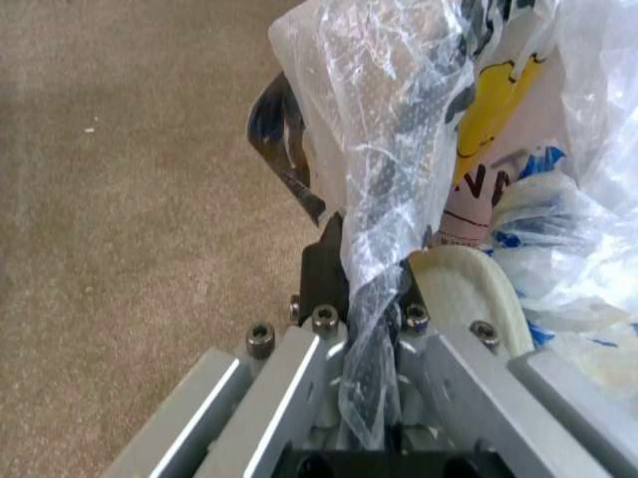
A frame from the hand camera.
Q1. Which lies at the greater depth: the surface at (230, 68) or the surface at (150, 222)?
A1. The surface at (230, 68)

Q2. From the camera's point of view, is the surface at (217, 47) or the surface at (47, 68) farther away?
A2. The surface at (217, 47)

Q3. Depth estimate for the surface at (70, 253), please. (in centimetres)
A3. 37.0 centimeters

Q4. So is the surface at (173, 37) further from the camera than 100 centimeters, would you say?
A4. No

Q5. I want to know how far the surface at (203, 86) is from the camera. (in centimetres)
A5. 56.0 centimeters

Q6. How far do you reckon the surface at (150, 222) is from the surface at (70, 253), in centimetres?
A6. 8.7 centimeters

